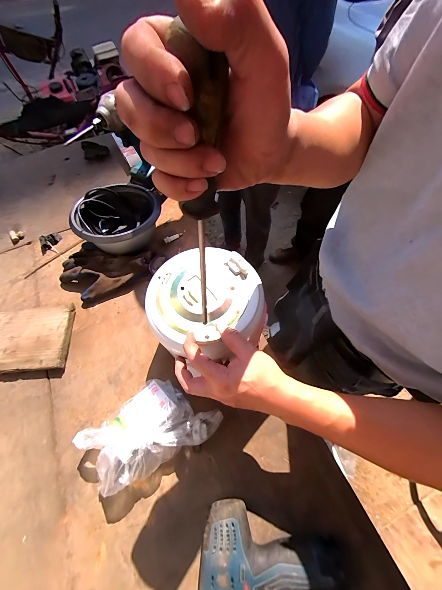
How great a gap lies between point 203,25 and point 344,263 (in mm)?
326

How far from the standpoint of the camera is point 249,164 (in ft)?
0.59

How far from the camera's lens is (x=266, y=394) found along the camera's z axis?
282 mm

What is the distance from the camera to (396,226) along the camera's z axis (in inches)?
11.06

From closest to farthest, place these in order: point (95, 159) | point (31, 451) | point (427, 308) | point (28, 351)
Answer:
point (427, 308)
point (31, 451)
point (28, 351)
point (95, 159)

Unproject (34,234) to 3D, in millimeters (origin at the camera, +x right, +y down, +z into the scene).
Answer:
(-503, -163, 659)

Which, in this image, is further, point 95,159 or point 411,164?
point 95,159

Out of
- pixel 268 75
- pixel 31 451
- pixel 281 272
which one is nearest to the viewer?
pixel 268 75

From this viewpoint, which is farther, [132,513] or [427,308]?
[132,513]

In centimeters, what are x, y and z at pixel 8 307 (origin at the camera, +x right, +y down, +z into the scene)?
(-48.4, 2.8, 55.3)

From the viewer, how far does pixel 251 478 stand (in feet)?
1.26

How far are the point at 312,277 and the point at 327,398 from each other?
0.24 meters

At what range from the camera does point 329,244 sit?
1.289ft

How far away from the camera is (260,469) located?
391 mm

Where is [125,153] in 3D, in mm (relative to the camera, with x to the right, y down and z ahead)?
(-293, -432, 745)

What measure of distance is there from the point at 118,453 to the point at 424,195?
1.596ft

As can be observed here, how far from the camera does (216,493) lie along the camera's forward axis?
1.223 ft

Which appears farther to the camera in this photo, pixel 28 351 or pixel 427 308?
pixel 28 351

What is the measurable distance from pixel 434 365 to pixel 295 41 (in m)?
0.81

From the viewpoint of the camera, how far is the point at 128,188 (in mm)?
612

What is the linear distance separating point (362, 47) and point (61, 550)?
2.30 metres

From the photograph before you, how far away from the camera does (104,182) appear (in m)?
0.76

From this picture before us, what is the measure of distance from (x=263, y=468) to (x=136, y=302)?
0.40 metres
